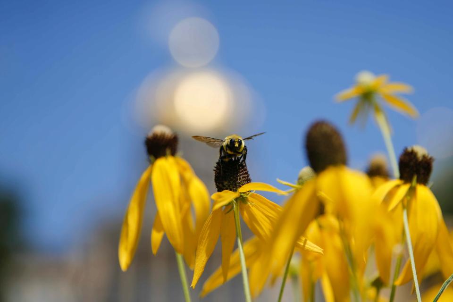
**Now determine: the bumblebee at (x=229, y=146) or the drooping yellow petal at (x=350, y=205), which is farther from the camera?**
The bumblebee.

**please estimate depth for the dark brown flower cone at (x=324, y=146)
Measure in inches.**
11 inches.

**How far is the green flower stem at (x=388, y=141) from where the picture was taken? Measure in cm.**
32 centimeters.

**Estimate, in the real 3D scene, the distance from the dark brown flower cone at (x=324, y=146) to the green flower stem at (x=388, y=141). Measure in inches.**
2 inches.

